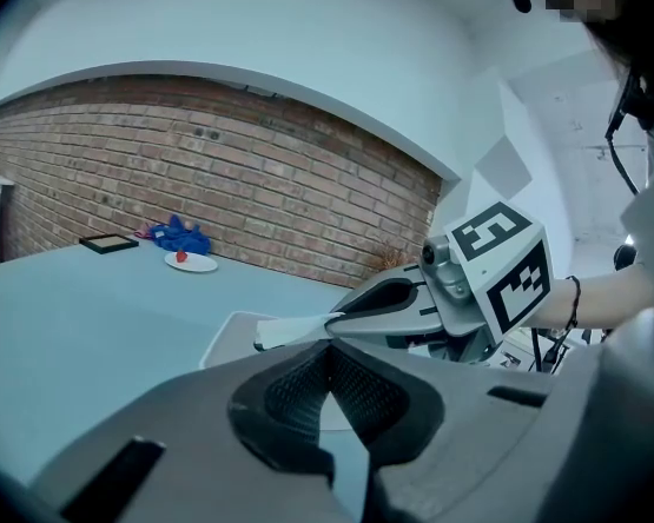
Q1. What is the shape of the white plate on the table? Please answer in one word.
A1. Round

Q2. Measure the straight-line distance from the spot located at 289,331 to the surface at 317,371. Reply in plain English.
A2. They're about 0.070 m apart.

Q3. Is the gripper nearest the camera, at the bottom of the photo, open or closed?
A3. Closed at the fingertips

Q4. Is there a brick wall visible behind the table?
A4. Yes, a brick wall is visible behind the table.

